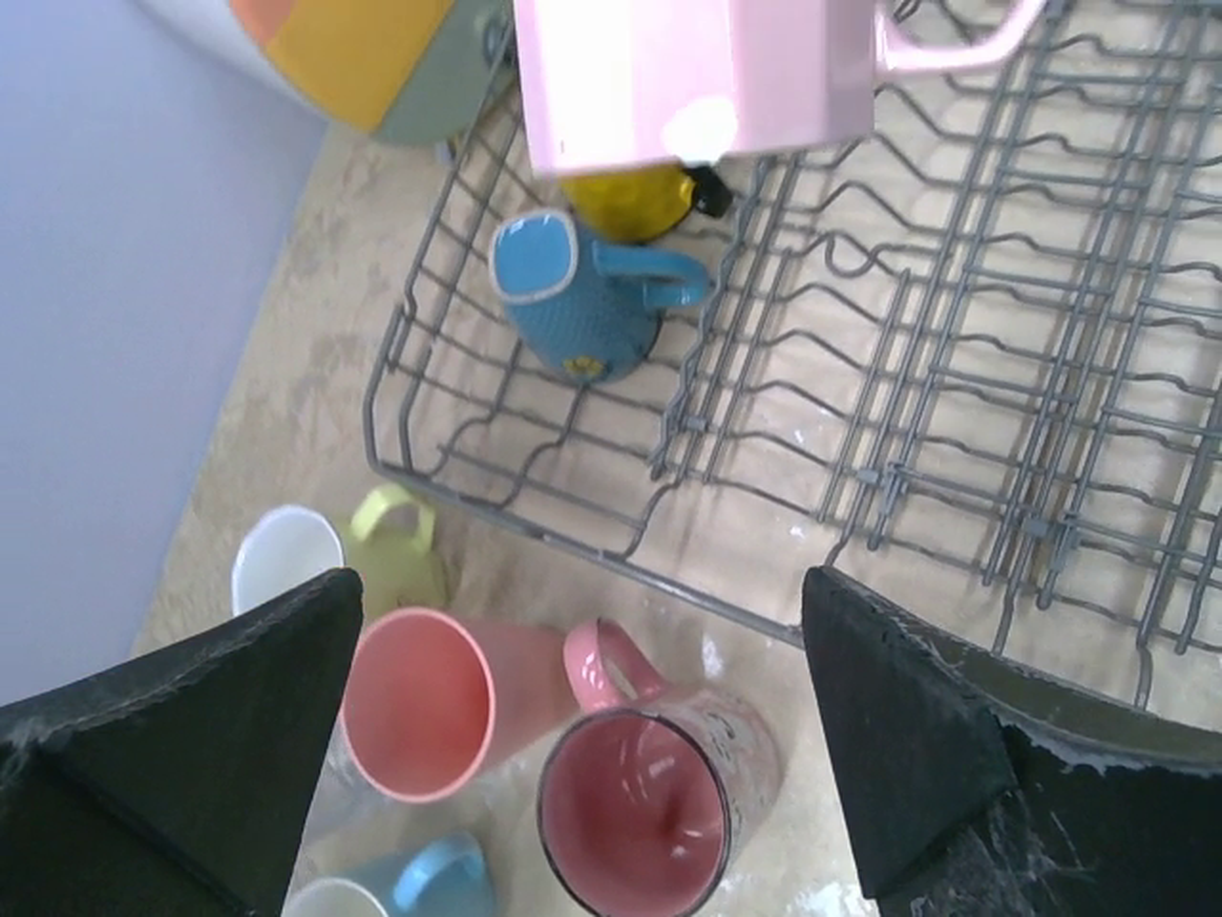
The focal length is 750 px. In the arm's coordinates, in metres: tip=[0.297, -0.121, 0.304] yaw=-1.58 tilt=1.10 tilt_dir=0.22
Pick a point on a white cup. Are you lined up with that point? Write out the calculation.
White cup: at (287, 558)
Spot straight below the gripper: (815, 617)
Error right in the picture: about -0.289 m
Error up in the picture: about 0.034 m
Picture right, in the arm's axes = (cos(yaw), sin(yaw)) = (cos(-1.58), sin(-1.58)) = (-0.009, -1.000)
Picture up, in the arm's axes = (-sin(yaw), cos(yaw)) = (1.000, -0.009)
Move = error right * picture right + error up * picture up = -0.289 * (-0.009, -1.000) + 0.034 * (1.000, -0.009) = (0.037, 0.289) m
Goal = tip + move = (0.297, -0.121) + (0.037, 0.289) = (0.334, 0.168) m
Distance to move = sqrt(0.037^2 + 0.289^2) = 0.291 m
Lined up (within 0.02 m)? 0.291 >= 0.02, so no
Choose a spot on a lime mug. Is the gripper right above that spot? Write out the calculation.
Lime mug: at (398, 545)
Spot straight below the gripper: (815, 617)
Error right in the picture: about -0.228 m
Error up in the picture: about 0.042 m
Picture right, in the arm's axes = (cos(yaw), sin(yaw)) = (cos(-1.58), sin(-1.58)) = (-0.009, -1.000)
Picture up, in the arm's axes = (-sin(yaw), cos(yaw)) = (1.000, -0.009)
Move = error right * picture right + error up * picture up = -0.228 * (-0.009, -1.000) + 0.042 * (1.000, -0.009) = (0.044, 0.228) m
Goal = tip + move = (0.297, -0.121) + (0.044, 0.228) = (0.341, 0.107) m
Distance to move = sqrt(0.044^2 + 0.228^2) = 0.232 m
Lined up (within 0.02 m)? 0.232 >= 0.02, so no
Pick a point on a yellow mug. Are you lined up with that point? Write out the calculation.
Yellow mug: at (640, 199)
Spot straight below the gripper: (815, 617)
Error right in the picture: about -0.080 m
Error up in the picture: about 0.243 m
Picture right, in the arm's axes = (cos(yaw), sin(yaw)) = (cos(-1.58), sin(-1.58)) = (-0.009, -1.000)
Picture up, in the arm's axes = (-sin(yaw), cos(yaw)) = (1.000, -0.009)
Move = error right * picture right + error up * picture up = -0.080 * (-0.009, -1.000) + 0.243 * (1.000, -0.009) = (0.244, 0.078) m
Goal = tip + move = (0.297, -0.121) + (0.244, 0.078) = (0.541, -0.043) m
Distance to move = sqrt(0.244^2 + 0.078^2) = 0.256 m
Lined up (within 0.02 m)? 0.256 >= 0.02, so no
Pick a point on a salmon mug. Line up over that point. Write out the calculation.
Salmon mug: at (426, 703)
Spot straight below the gripper: (815, 617)
Error right in the picture: about -0.199 m
Error up in the picture: about -0.047 m
Picture right, in the arm's axes = (cos(yaw), sin(yaw)) = (cos(-1.58), sin(-1.58)) = (-0.009, -1.000)
Picture up, in the arm's axes = (-sin(yaw), cos(yaw)) = (1.000, -0.009)
Move = error right * picture right + error up * picture up = -0.199 * (-0.009, -1.000) + (-0.047) * (1.000, -0.009) = (-0.045, 0.199) m
Goal = tip + move = (0.297, -0.121) + (-0.045, 0.199) = (0.252, 0.078) m
Distance to move = sqrt((-0.045)^2 + 0.199^2) = 0.204 m
Lined up before moving (within 0.02 m)? 0.204 >= 0.02, so no
